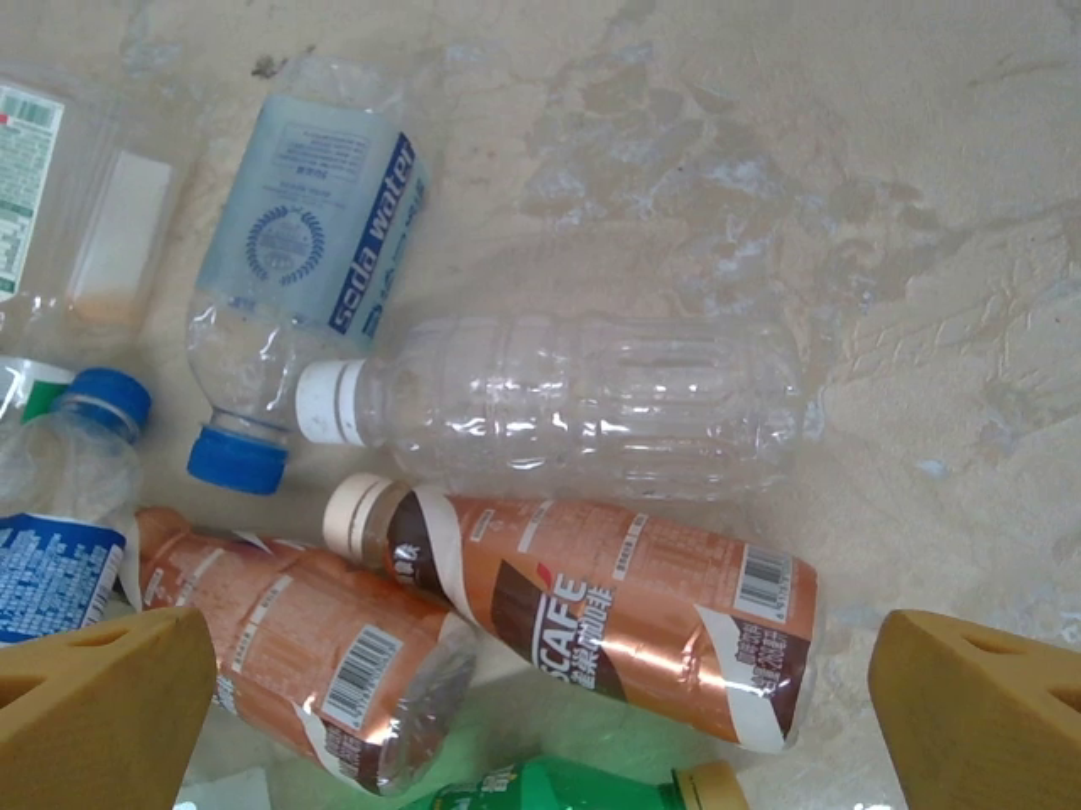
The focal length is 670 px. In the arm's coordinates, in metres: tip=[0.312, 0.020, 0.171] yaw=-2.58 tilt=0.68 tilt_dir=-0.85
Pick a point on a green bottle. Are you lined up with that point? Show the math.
Green bottle: pixel (549, 783)
Spot straight below the gripper: (590, 588)
Gap right in the image: about -0.015 m
Gap up in the image: about -0.059 m
Image right, in the arm's axes = (cos(yaw), sin(yaw)) = (cos(-2.58), sin(-2.58)) = (-0.846, -0.533)
Image up, in the arm's axes = (-sin(yaw), cos(yaw)) = (0.533, -0.846)
Move = gap right * image right + gap up * image up = -0.015 * (-0.846, -0.533) + (-0.059) * (0.533, -0.846) = (-0.019, 0.058) m
New position = tip + move = (0.312, 0.020) + (-0.019, 0.058) = (0.293, 0.078) m
Distance to move = sqrt((-0.019)^2 + 0.058^2) = 0.061 m
Lined up (within 0.02 m)? 0.061 >= 0.02, so no
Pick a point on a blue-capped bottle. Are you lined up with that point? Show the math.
Blue-capped bottle: pixel (301, 260)
Spot straight below the gripper: (590, 588)
Gap right in the image: about -0.097 m
Gap up in the image: about 0.107 m
Image right, in the arm's axes = (cos(yaw), sin(yaw)) = (cos(-2.58), sin(-2.58)) = (-0.846, -0.533)
Image up, in the arm's axes = (-sin(yaw), cos(yaw)) = (0.533, -0.846)
Move = gap right * image right + gap up * image up = -0.097 * (-0.846, -0.533) + 0.107 * (0.533, -0.846) = (0.139, -0.039) m
New position = tip + move = (0.312, 0.020) + (0.139, -0.039) = (0.451, -0.019) m
Distance to move = sqrt(0.139^2 + (-0.039)^2) = 0.144 m
Lined up (within 0.02 m)? 0.144 >= 0.02, so no
